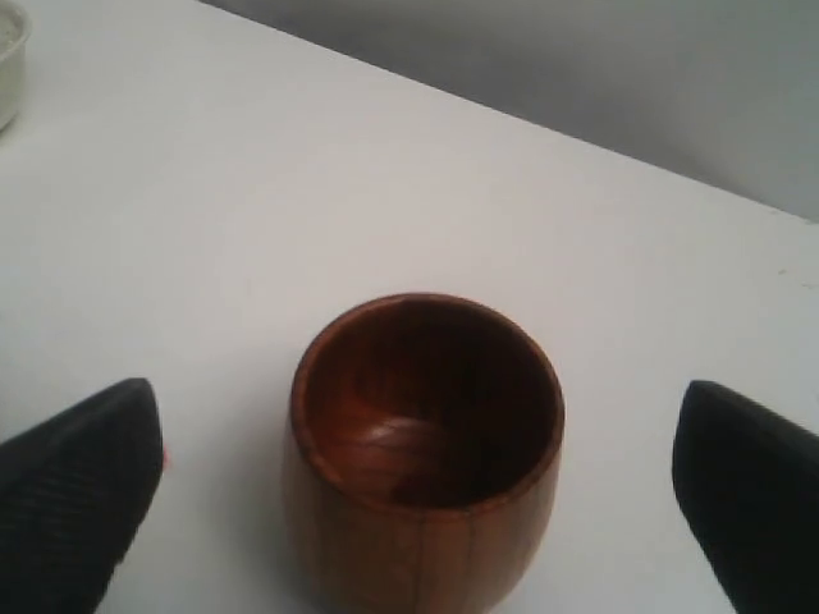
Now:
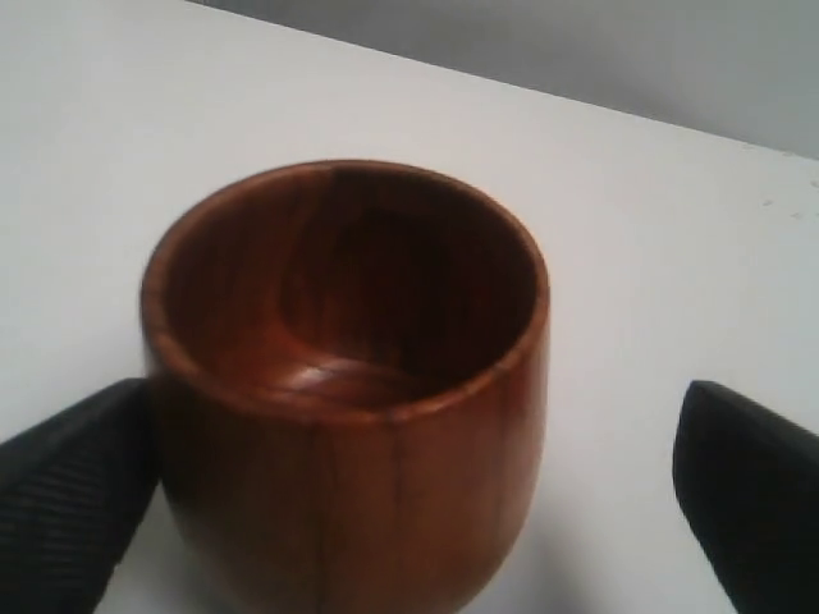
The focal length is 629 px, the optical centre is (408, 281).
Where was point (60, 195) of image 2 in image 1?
[182, 236]
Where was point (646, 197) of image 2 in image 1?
[675, 259]
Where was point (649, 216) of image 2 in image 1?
[675, 279]
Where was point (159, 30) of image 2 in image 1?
[250, 64]
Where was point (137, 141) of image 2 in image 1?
[239, 184]
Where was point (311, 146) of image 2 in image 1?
[384, 194]
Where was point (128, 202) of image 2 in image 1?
[236, 246]
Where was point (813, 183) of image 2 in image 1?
out of view
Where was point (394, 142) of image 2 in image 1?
[456, 192]
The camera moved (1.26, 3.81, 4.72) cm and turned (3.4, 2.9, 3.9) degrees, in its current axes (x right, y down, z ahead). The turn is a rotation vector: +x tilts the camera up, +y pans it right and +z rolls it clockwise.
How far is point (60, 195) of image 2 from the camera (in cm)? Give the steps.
In image 1: (182, 236)
Lens distortion: small
With the camera's turn undone = (182, 236) rotated by (-3.4, -2.9, -3.9) degrees = (144, 290)
Shift in y = 290 - 195 = 95 px
Pixels from centre = 290 - 281 = 9 px
Depth = (focal length × move down - pixels from centre × move ahead) / shift = (629 × 3.81 - 9 × 4.72) / 95 = (2396.49 - 42.48) / 95 = 2354.01 / 95 = 24.8 cm
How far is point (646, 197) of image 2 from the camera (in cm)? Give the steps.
In image 1: (675, 259)
Lens distortion: small
With the camera's turn undone = (675, 259) rotated by (-3.4, -2.9, -3.9) degrees = (637, 280)
Shift in y = 280 - 197 = 83 px
Pixels from centre = 280 - 281 = -1 px
Depth = (focal length × move down - pixels from centre × move ahead) / shift = (629 × 3.81 - (-1) × 4.72) / 83 = (2396.49 - (-4.72)) / 83 = 2401.21 / 83 = 28.9 cm
